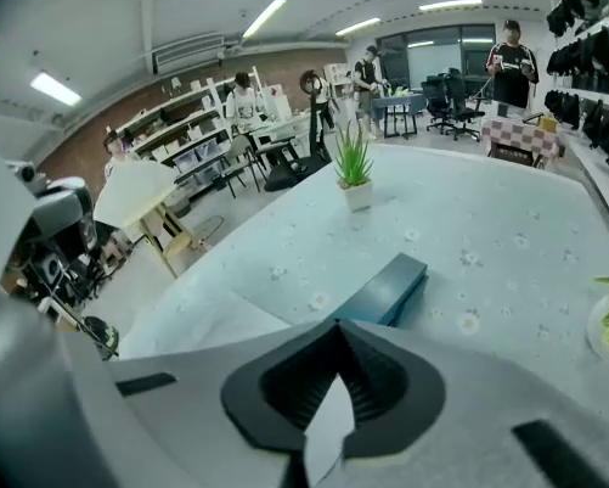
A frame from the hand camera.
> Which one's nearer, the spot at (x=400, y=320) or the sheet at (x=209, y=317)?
spot at (x=400, y=320)
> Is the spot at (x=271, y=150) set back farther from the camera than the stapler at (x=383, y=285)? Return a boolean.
true
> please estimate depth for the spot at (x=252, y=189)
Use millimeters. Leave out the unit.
2791
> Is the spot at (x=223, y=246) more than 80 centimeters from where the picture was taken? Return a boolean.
false
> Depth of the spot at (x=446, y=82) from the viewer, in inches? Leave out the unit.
64.1
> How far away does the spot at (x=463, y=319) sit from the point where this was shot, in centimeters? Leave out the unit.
12.4
